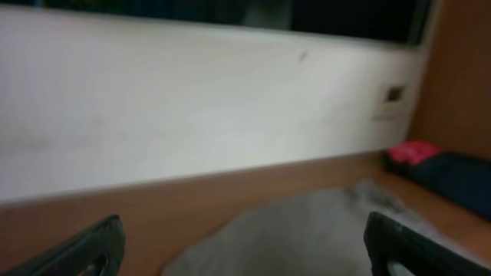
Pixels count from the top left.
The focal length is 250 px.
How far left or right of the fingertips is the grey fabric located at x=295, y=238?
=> right: 4 in
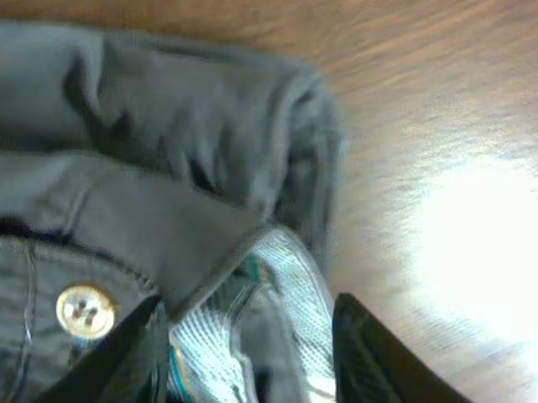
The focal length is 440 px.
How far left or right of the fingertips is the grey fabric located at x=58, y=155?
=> left: 3 in
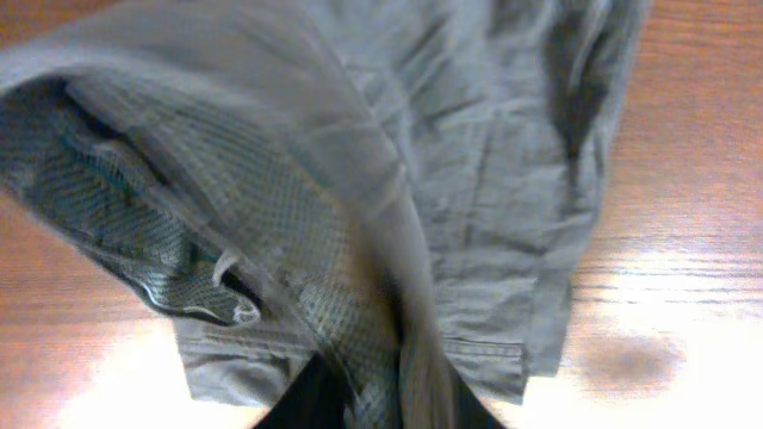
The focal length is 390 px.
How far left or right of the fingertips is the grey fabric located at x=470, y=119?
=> right: 2 in
